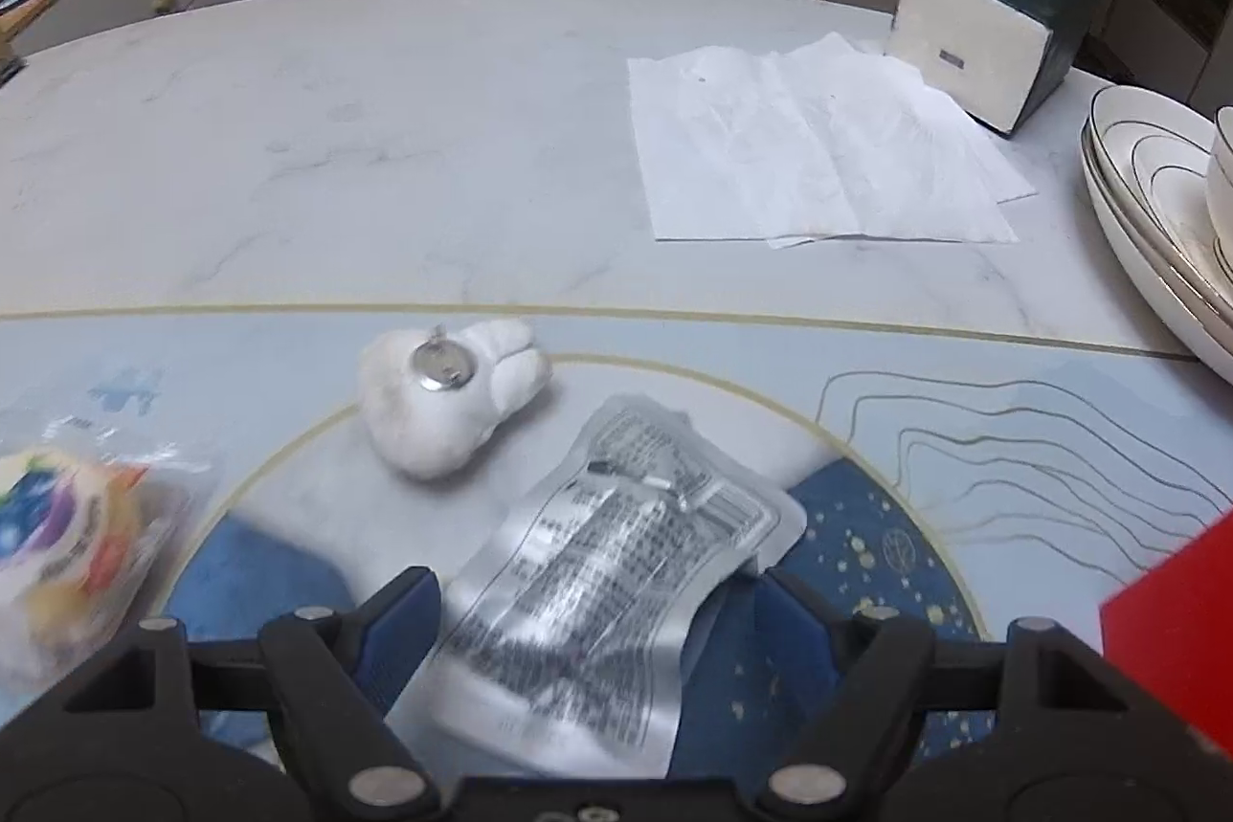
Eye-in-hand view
(1) Camera directions only: what left/right, up/down and forward/back move takes the white plush charm located at 444,402 to the silver foil pouch located at 605,583?
Solution: 4.4 cm right, 4.5 cm down, 2.0 cm back
(2) width of the white plush charm more than 8.1 cm? (Y/N)
Solution: N
